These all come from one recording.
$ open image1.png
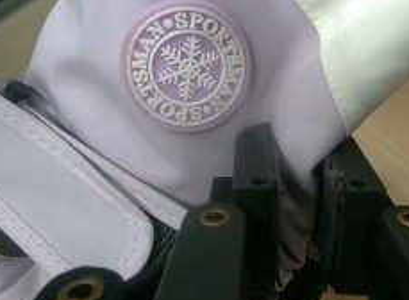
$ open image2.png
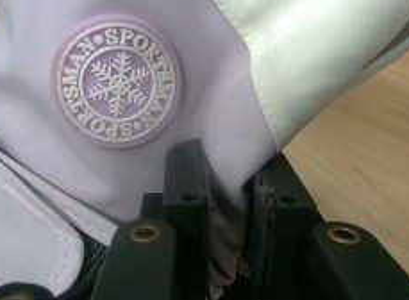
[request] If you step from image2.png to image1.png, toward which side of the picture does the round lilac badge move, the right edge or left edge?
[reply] right edge
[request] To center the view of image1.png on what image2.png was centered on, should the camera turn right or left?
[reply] right
